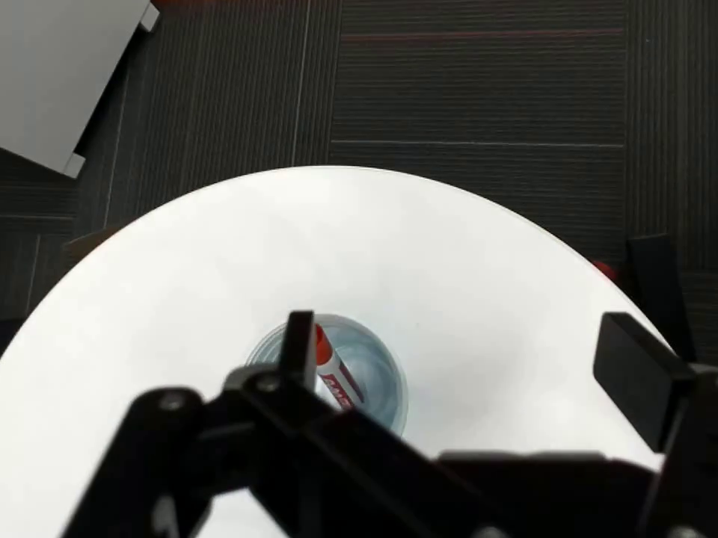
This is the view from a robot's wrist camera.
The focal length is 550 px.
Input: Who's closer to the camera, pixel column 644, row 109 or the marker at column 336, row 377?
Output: Of pixel column 644, row 109 and the marker at column 336, row 377, the shallower in depth is the marker at column 336, row 377.
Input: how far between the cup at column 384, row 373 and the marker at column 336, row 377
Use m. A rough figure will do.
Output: The real-world distance between the cup at column 384, row 373 and the marker at column 336, row 377 is approximately 0.04 m.
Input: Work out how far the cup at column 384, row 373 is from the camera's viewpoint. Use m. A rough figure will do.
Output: The distance from the camera to the cup at column 384, row 373 is 0.30 m.
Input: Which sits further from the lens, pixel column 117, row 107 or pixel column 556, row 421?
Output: Between pixel column 556, row 421 and pixel column 117, row 107, the one lying at greater depth is pixel column 117, row 107.
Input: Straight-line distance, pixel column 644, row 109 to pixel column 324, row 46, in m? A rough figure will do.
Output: Pixel column 324, row 46 lies at a distance from pixel column 644, row 109 of about 0.68 m.
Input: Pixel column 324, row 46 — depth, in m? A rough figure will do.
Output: The range from the camera to pixel column 324, row 46 is 1.24 m.
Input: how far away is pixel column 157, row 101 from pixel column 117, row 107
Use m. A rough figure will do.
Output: The real-world distance between pixel column 117, row 107 and pixel column 157, row 101 is approximately 0.10 m.
